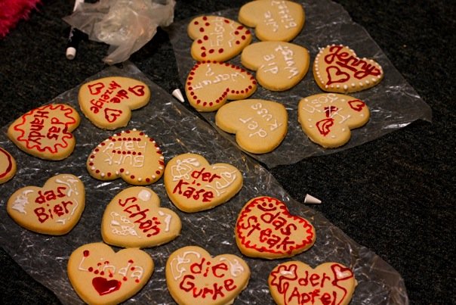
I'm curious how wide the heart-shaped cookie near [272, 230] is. 78 millimetres
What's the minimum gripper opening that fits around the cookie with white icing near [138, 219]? 77 millimetres
